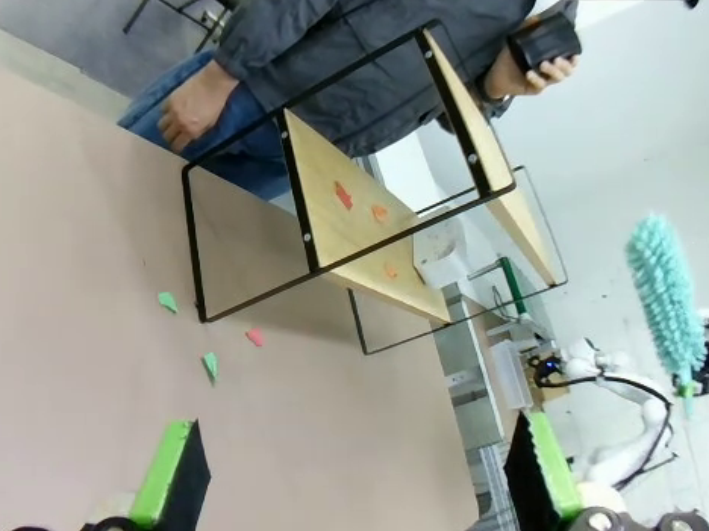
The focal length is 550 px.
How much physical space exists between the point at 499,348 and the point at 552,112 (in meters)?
1.359

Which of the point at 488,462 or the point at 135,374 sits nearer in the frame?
the point at 135,374

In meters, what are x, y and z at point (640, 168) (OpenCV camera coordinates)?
(1.962, -0.661, 3.380)

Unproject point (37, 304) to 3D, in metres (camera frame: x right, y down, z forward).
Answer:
(-0.263, 0.032, 0.404)

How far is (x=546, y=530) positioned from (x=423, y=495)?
891 mm

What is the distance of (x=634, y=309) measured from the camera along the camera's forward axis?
3.222 metres

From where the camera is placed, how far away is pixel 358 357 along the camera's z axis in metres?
0.904

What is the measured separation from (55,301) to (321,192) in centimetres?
30.1

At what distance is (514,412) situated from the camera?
6.775 ft

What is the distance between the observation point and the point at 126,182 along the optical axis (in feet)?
1.848

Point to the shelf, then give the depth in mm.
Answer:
(349, 191), 673 mm

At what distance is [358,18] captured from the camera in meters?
0.772

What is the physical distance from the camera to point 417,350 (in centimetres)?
117.0

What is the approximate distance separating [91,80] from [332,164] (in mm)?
1851

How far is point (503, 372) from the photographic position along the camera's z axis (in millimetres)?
2153

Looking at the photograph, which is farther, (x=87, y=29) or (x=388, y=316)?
(x=87, y=29)

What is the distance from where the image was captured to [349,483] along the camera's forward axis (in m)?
0.728

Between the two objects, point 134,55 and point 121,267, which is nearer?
point 121,267
